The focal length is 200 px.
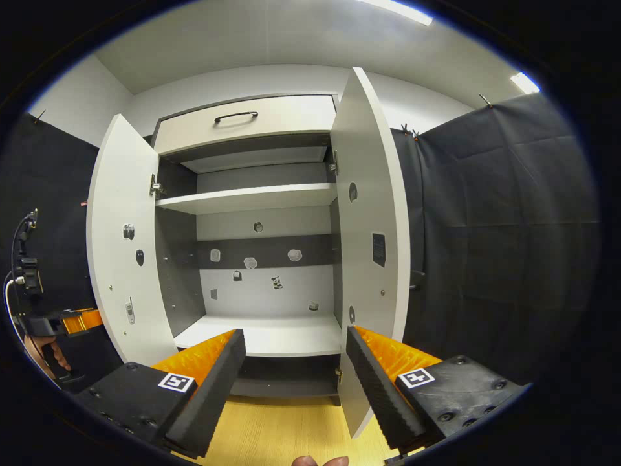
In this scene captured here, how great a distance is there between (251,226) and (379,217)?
1.570ft

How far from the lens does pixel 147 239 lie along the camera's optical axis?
33.4 cm

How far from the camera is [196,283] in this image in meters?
0.550

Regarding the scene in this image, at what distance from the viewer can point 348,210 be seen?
33.3 centimetres

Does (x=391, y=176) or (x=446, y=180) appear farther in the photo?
(x=446, y=180)

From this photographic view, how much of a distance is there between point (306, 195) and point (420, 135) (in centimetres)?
88.3

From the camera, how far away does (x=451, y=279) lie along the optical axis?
2.140 feet

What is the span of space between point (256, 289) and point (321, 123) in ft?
1.923

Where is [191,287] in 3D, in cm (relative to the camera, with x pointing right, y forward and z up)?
(-37.8, 51.8, -19.1)

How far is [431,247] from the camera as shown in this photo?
76.3cm

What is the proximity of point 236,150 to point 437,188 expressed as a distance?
0.851 m

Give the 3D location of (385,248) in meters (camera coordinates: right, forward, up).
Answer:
(0.078, 0.190, -0.017)

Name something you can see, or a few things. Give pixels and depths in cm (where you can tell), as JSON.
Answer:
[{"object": "dark handle", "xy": [235, 116], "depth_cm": 36.8}, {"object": "white shoe cabinet", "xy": [259, 194], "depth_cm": 40.7}, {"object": "floor", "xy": [277, 427]}]

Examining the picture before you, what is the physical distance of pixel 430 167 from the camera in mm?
768

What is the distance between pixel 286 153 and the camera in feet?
1.743

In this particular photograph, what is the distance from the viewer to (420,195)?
0.817m

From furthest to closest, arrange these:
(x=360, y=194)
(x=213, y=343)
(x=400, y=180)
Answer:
(x=360, y=194), (x=400, y=180), (x=213, y=343)

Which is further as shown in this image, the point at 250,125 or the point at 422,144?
the point at 422,144
